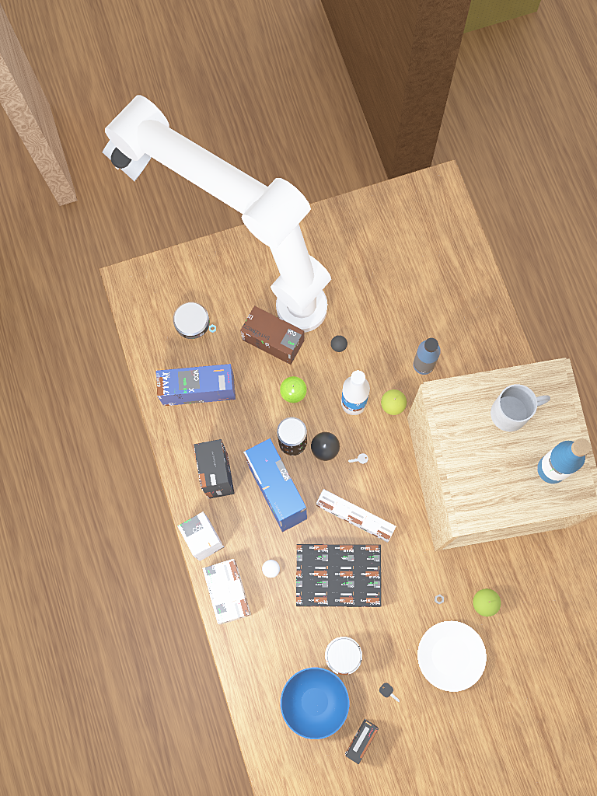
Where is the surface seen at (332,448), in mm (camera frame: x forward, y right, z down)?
(2287, 76, 113)

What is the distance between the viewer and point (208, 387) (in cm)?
228.9

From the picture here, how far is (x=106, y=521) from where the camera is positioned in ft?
10.351

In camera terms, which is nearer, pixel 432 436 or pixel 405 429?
pixel 432 436

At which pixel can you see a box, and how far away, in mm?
[195,385], 2290 mm

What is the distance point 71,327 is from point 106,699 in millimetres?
1179

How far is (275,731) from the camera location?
2.201 meters

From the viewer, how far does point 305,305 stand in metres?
2.236

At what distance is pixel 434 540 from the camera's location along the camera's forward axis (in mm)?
2255

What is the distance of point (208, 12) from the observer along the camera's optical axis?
3585 mm

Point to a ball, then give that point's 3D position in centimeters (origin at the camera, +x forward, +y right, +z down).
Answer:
[339, 343], at (237.0, 9.6, -12.7)

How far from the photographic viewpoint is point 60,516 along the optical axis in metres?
3.161

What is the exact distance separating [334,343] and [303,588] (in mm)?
571

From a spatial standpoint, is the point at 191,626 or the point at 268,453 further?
the point at 191,626

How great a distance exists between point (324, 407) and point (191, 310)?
39.1 cm

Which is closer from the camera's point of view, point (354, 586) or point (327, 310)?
point (354, 586)

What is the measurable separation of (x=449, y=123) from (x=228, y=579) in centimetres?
195.7

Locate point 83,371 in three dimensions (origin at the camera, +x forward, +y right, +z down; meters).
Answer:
(3.273, -0.695, -0.084)

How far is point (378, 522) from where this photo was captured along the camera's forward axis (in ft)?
7.408
